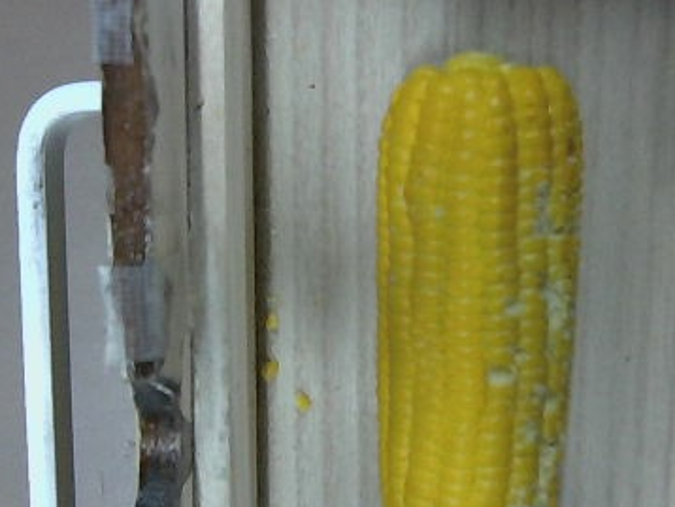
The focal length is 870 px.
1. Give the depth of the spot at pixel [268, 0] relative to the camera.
The spot at pixel [268, 0] sits 238 mm from the camera.
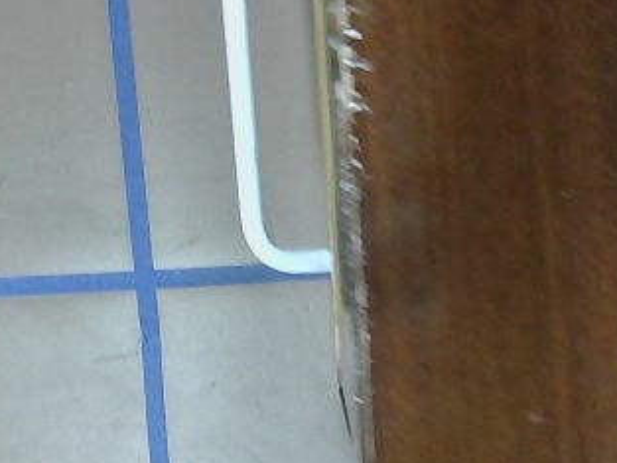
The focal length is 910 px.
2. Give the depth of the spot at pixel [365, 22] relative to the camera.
The spot at pixel [365, 22] sits 260 mm from the camera.
